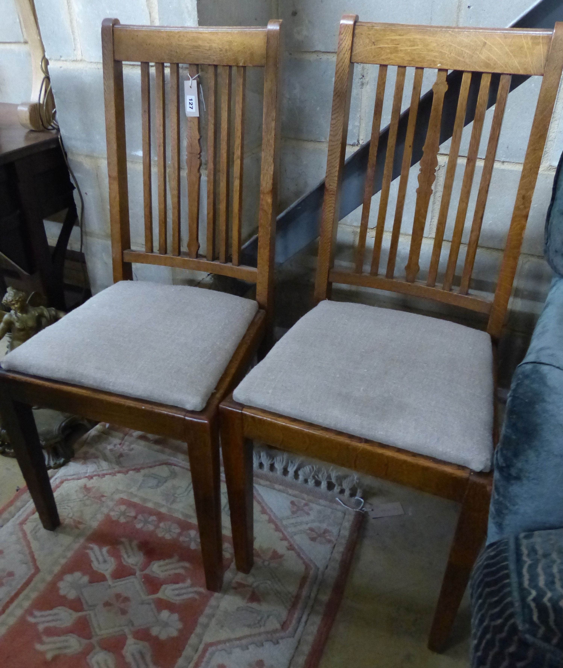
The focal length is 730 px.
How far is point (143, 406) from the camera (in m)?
1.345
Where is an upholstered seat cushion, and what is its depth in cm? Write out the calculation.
Pixel: (384, 381)
Endpoints: (266, 357), (492, 403)
Size in pixels = √((492 - 266)² + (403 - 357)²) = 231 px
Actual size ≈ 41.4 cm
Depth = focal length · actual size / size in pixels = 730 · 41.4 / 231 = 130.8 cm
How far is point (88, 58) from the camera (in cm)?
173.2
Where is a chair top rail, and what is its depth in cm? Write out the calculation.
Pixel: (453, 47)
Endpoints: (353, 43), (547, 51)
Size in pixels = √((547 - 353)² + (51 - 43)²) = 194 px
Actual size ≈ 36.2 cm
Depth = focal length · actual size / size in pixels = 730 · 36.2 / 194 = 136.2 cm
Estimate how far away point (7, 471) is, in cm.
181.7
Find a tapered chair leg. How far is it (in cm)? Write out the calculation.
Pixel: (461, 557)
Endpoints: (435, 650), (485, 474)
Size in pixels = √((485 - 435)² + (650 - 474)²) = 183 px
Actual size ≈ 31.8 cm
Depth = focal length · actual size / size in pixels = 730 · 31.8 / 183 = 126.9 cm
